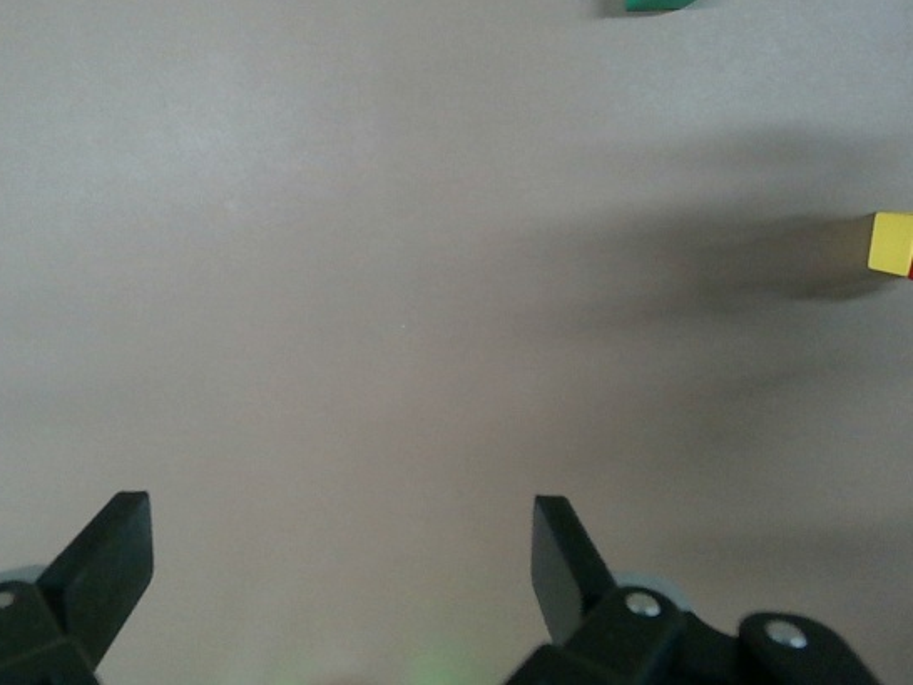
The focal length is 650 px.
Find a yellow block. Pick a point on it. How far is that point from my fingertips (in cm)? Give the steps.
Where the fingertips would meet: pixel (342, 535), depth: about 16.4 cm
Yellow block: pixel (888, 238), depth: about 54.0 cm
Ahead = object depth - fingertip depth = 54.0 - 16.4 = 37.6 cm
Right of the fingertips: about 43.6 cm
Down from the fingertips: about -10.7 cm
Total distance = sqrt(ahead^2 + right^2 + down^2) = sqrt(37.6^2 + 43.6^2 + (-10.7)^2) = 58.6 cm
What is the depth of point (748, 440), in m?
0.60
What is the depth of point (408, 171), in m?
0.57
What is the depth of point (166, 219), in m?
0.60
